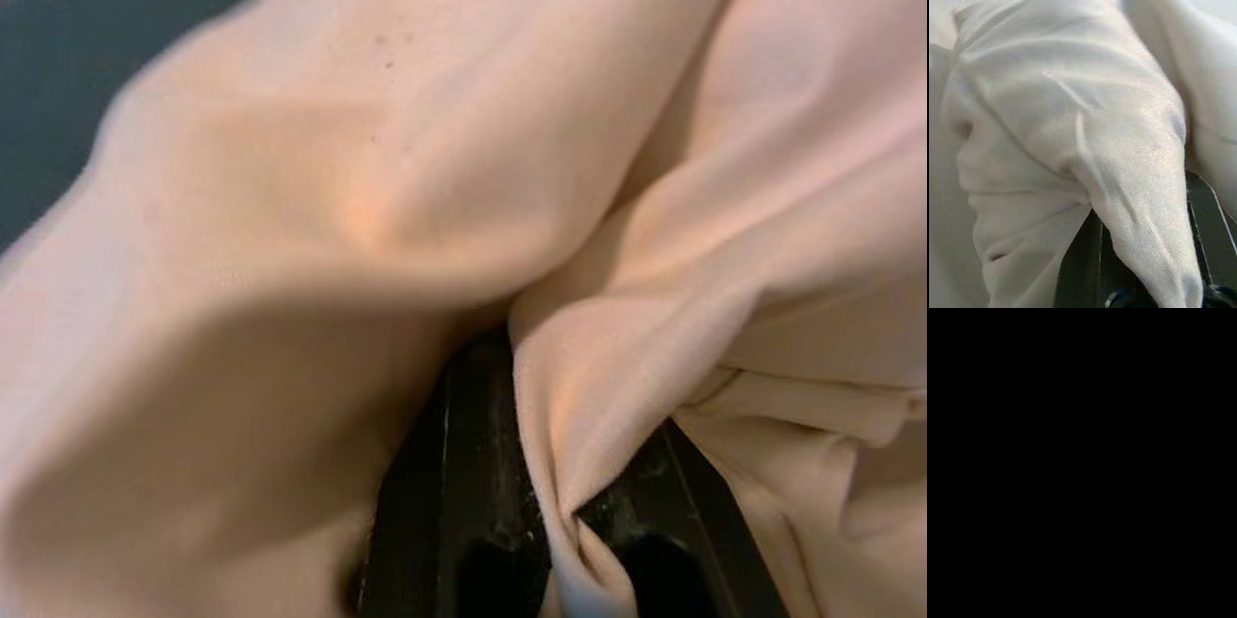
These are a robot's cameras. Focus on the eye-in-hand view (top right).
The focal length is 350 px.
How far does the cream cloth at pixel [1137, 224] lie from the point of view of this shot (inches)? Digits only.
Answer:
2.3
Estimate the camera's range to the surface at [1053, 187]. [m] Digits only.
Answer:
0.100
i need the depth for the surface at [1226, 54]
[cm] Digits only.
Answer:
10.4
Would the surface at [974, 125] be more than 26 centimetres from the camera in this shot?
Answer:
No.
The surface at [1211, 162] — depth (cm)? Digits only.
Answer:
9.0
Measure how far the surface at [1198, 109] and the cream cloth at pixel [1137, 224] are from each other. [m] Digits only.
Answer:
0.054
